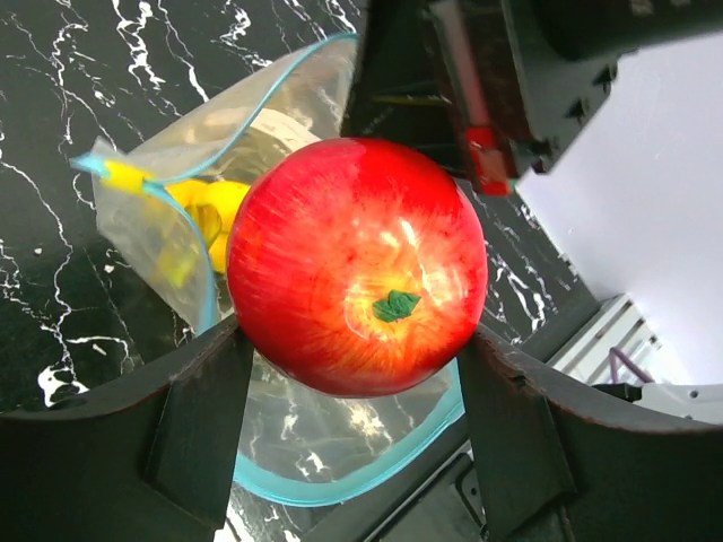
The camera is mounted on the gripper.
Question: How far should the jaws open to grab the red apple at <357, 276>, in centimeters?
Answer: Somewhere near 6.9 centimeters.

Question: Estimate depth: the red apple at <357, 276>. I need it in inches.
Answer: Close to 4.1 inches.

